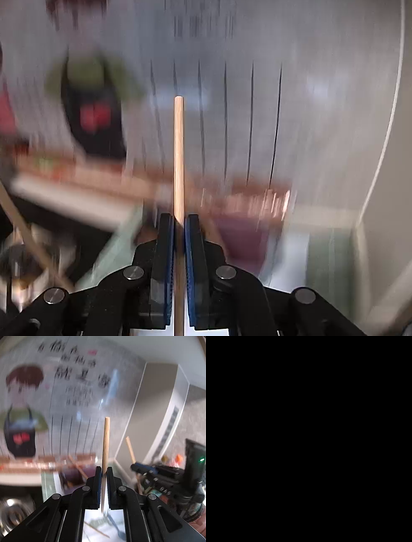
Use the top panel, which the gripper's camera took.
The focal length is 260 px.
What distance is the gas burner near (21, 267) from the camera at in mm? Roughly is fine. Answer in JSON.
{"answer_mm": 364}

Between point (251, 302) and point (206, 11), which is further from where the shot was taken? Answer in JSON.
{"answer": "point (206, 11)"}

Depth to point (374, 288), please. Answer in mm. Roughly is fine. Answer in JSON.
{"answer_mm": 284}

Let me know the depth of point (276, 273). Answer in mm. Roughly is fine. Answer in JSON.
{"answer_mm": 407}

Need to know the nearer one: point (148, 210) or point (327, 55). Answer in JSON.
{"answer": "point (327, 55)"}

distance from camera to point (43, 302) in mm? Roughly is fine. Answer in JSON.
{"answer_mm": 57}

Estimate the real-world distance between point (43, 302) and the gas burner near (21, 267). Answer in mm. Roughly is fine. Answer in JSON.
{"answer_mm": 449}

